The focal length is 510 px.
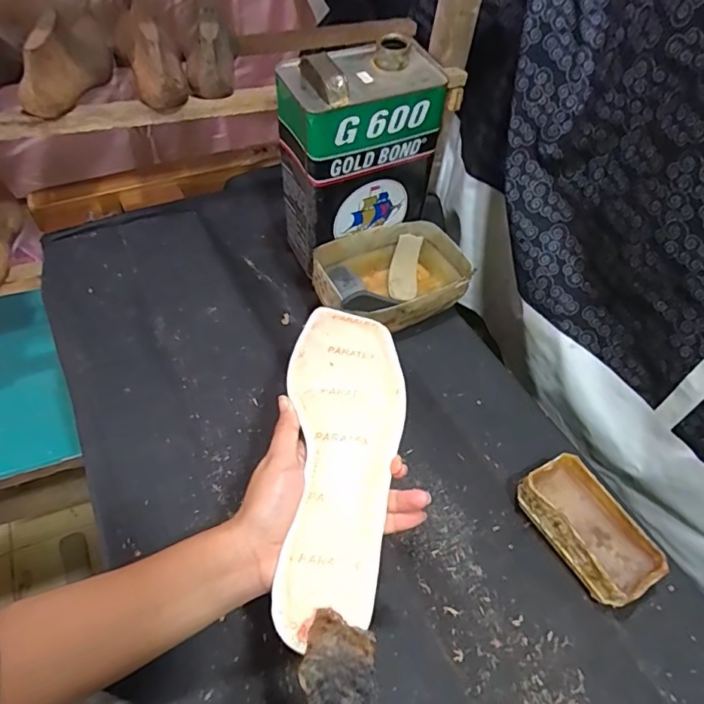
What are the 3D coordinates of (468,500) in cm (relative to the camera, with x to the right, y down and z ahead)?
(11.9, 15.3, 52.7)

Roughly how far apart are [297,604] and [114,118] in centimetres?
54.9

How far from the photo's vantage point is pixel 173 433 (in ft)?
1.71

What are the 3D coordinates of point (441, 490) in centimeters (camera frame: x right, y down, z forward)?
(9.3, 14.6, 53.8)

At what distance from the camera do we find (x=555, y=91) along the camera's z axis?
24.92 inches

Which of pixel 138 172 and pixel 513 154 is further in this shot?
pixel 138 172

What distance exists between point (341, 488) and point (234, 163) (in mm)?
630

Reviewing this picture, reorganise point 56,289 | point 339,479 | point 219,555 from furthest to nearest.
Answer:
point 56,289 > point 339,479 > point 219,555

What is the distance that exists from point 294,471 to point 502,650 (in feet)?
0.89

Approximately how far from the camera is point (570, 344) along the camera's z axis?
0.71 metres

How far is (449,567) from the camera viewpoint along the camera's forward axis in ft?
1.61

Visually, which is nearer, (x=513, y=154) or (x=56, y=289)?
(x=56, y=289)

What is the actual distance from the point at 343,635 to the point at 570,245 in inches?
23.16

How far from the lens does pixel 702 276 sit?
1.749 feet

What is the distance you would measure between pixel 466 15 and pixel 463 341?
0.46m

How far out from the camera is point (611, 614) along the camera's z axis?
0.45 metres

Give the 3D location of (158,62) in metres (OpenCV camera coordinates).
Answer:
(-0.207, -0.309, 0.537)

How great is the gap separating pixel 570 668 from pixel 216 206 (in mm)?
692

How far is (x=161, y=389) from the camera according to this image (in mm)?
555

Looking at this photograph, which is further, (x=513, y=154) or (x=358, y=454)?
(x=513, y=154)

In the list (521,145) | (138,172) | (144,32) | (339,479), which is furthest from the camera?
(138,172)

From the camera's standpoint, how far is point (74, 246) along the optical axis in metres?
0.67

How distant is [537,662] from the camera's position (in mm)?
446
